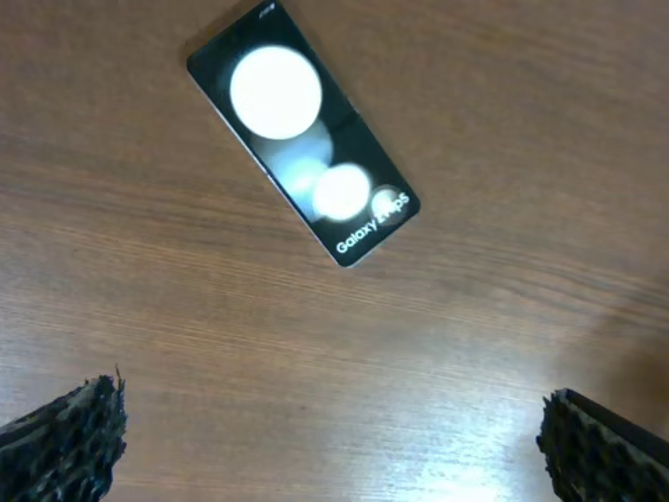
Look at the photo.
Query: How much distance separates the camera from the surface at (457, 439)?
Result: Around 34.6 cm.
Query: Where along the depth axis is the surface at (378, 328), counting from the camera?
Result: Around 32.2 cm.
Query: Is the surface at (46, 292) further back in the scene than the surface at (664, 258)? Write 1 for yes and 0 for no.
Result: 0
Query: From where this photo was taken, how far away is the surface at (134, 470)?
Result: Around 30.6 cm.
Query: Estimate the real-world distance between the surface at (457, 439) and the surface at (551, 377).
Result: Around 8.9 cm.
